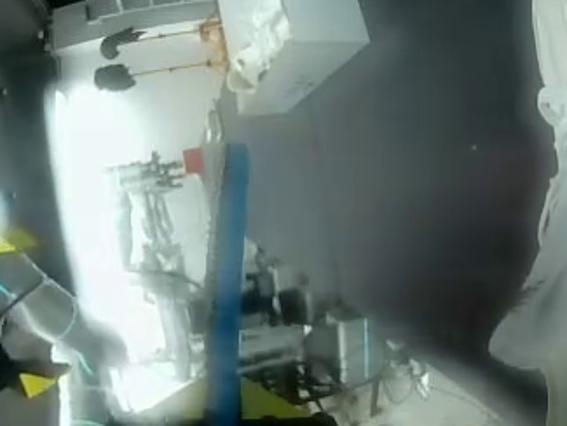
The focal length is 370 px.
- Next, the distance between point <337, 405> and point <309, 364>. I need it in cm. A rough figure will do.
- 109 centimeters
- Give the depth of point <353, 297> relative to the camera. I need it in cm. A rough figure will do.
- 60 centimeters
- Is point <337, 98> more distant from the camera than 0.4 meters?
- yes
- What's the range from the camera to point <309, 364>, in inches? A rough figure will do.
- 86 inches
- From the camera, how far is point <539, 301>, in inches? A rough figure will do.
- 3 inches
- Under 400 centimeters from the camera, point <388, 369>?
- yes
